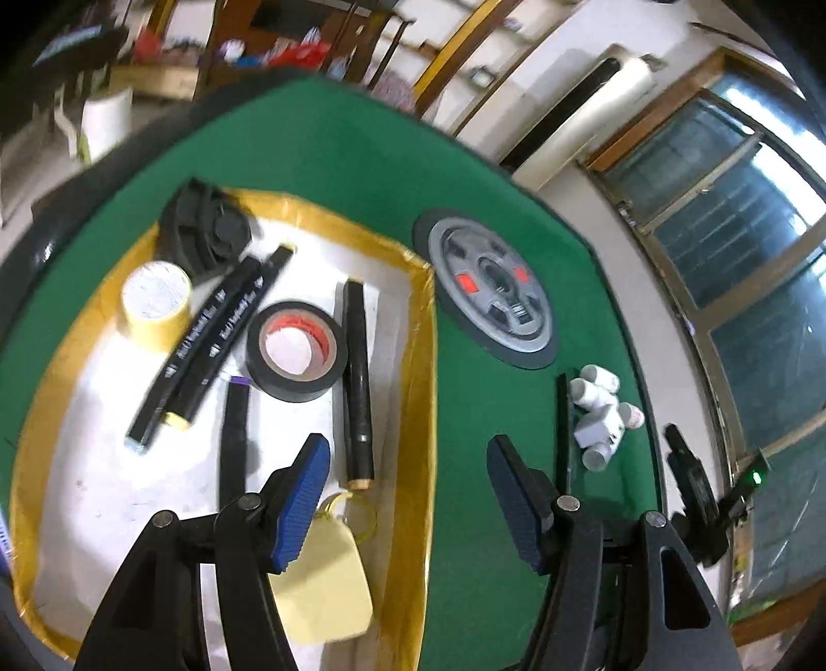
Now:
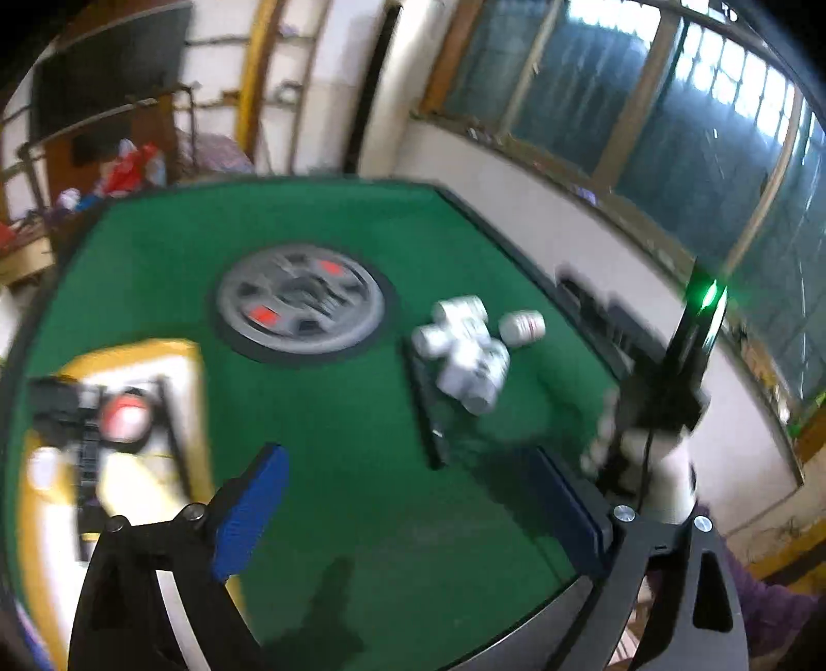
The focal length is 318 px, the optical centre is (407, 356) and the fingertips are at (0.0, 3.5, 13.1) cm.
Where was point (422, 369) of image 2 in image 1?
[571, 411]
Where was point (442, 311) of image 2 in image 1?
[595, 373]
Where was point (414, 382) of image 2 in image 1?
[562, 417]
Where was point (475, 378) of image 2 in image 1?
[605, 441]
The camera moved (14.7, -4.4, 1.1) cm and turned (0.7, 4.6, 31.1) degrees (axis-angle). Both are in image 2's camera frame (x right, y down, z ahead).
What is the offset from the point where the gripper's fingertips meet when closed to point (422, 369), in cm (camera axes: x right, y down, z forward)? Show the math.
Match in image 1: (571, 411)
Lens distortion: too large to triangulate
Depth: about 31.6 cm
Right of the camera = (x - centre x) * depth / focal length = (422 - 407) * 31.6 / 318 = 1.5 cm
Down from the camera = (y - centre y) * depth / focal length = (369 - 356) * 31.6 / 318 = 1.3 cm
Offset = (right, down, depth) - fingertips = (1.5, 1.3, 31.6) - (0.0, 3.5, 13.1) = (1.5, -2.2, 18.5) cm
Between the fingers? no
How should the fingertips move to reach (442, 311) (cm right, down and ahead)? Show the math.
Match in image 1: (595, 373)
Lens distortion: too large to triangulate
Depth: about 35.9 cm
Right of the camera = (x - centre x) * depth / focal length = (442 - 407) * 35.9 / 318 = 4.0 cm
Down from the camera = (y - centre y) * depth / focal length = (311 - 356) * 35.9 / 318 = -5.1 cm
Offset = (right, down, depth) - fingertips = (4.0, -5.1, 35.9) - (0.0, 3.5, 13.1) = (4.0, -8.6, 22.8) cm
Between the fingers? no
